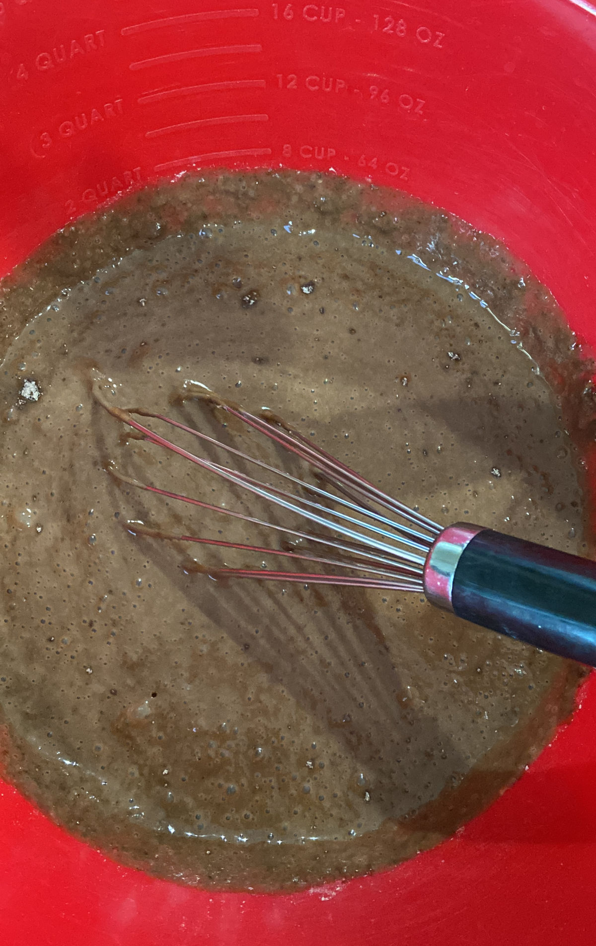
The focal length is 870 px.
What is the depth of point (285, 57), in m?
0.336
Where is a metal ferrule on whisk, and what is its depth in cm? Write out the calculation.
Location: (447, 562)
Opposite edges: (431, 603), (461, 522)
Size in the image = sqrt((461 - 431)^2 + (603 - 522)^2) = 86 px
Actual size: about 2.4 cm
Depth = focal length * actual size / size in the image = 870 * 2.4 / 86 = 24.3 cm
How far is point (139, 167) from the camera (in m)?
0.353
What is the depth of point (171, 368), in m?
0.351
